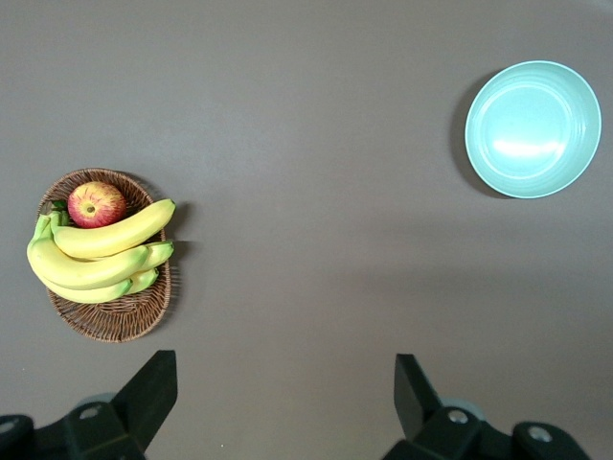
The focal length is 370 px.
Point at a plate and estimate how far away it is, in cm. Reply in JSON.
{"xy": [534, 120], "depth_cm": 55.9}
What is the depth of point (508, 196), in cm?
58.2
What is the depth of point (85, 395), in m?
0.648
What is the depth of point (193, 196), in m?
0.594
